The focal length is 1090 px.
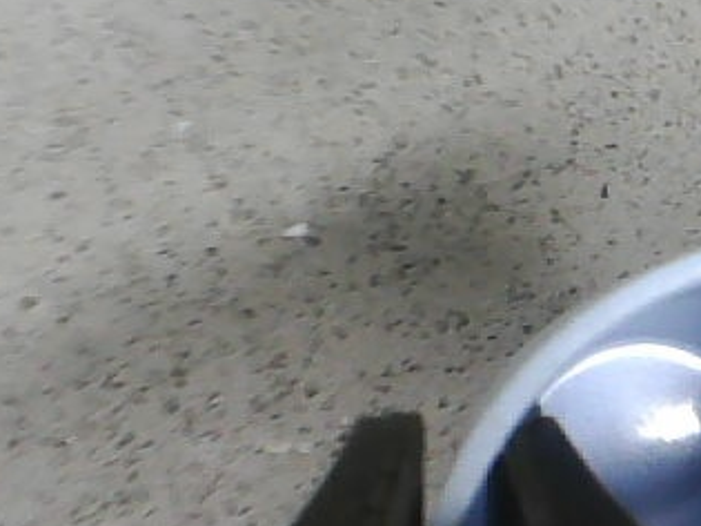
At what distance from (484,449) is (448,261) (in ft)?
0.478

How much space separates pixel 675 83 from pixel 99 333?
0.147 meters

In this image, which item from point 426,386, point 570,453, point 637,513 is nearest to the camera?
point 570,453

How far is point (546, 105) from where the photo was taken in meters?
0.258

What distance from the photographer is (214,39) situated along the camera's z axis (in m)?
0.261

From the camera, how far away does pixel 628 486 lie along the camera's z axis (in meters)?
0.175

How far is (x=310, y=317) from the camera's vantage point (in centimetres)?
25.1

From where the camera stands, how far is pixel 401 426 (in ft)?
0.383

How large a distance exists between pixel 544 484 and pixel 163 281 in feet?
0.535

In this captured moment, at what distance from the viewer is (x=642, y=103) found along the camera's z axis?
25.8 cm

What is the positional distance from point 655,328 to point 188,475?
0.394ft

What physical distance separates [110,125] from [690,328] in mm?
148

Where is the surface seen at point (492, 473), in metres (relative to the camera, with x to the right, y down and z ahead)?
(0.015, 0.022, 0.114)

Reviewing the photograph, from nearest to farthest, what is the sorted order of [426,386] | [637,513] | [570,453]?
[570,453] < [637,513] < [426,386]

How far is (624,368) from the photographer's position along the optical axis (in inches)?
6.91

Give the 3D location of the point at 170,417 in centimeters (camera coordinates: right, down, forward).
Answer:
(-4.0, 3.4, 24.8)

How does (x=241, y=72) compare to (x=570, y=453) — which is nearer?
(x=570, y=453)

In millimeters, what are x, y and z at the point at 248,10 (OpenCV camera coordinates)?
(-24, -60, 262)

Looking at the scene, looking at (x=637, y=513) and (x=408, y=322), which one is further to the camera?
(x=408, y=322)

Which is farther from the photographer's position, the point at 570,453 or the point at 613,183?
the point at 613,183

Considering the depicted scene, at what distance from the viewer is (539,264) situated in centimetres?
25.2

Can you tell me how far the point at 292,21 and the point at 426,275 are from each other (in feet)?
0.226

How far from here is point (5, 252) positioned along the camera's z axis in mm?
254
